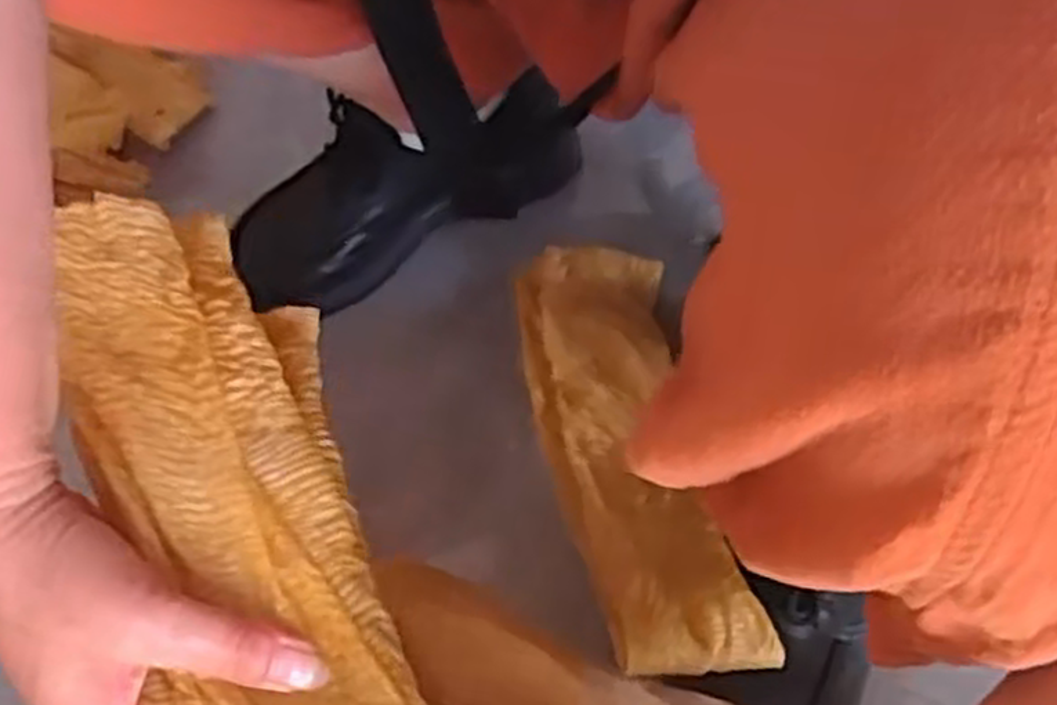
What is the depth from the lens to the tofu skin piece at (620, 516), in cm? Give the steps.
Opposite edges: (566, 248), (704, 676)
Physical size parallel to the image plane: about 24.8 cm
Apparent size = sqrt((704 - 566)^2 + (676 - 248)^2) = 450 px
Focal length: about 1060 px
Distance from the camera = focal length * physical size / apparent size = 1060 * 24.8 / 450 = 58.4 cm
